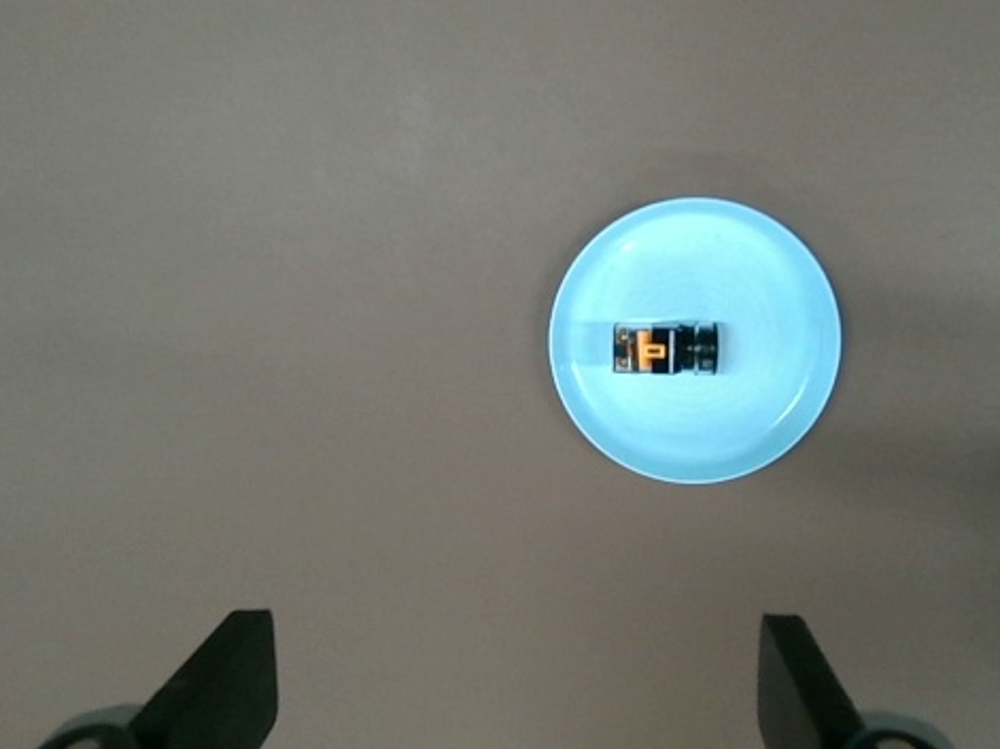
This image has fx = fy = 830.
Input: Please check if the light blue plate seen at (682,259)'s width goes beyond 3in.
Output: yes
